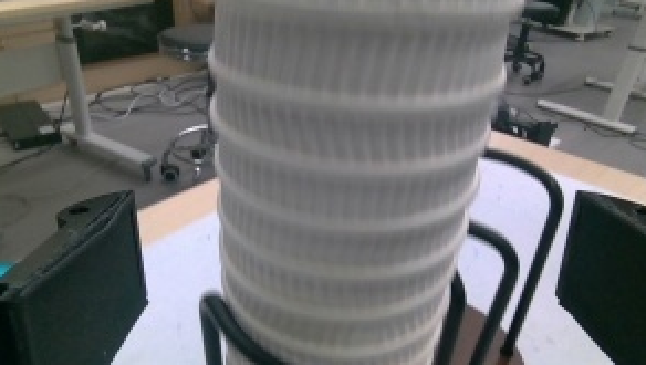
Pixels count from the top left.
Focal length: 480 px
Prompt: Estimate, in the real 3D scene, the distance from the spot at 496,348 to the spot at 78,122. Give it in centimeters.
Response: 184.2 cm.

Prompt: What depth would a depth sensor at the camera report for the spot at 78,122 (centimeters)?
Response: 178.9 cm.

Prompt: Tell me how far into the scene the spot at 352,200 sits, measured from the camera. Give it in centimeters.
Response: 11.0 cm.

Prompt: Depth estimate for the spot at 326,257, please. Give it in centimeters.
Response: 12.0 cm.

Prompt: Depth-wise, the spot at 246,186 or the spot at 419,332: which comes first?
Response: The spot at 246,186.

